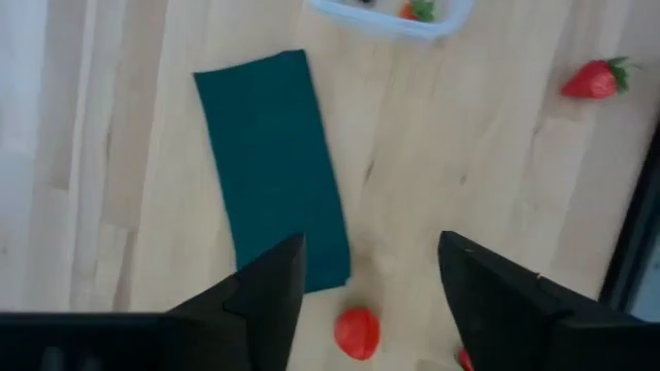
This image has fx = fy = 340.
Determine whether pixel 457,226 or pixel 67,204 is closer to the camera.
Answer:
pixel 457,226
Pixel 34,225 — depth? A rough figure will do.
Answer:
~388 mm
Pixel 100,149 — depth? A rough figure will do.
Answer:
~369 mm
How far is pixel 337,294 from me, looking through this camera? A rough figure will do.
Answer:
~351 mm
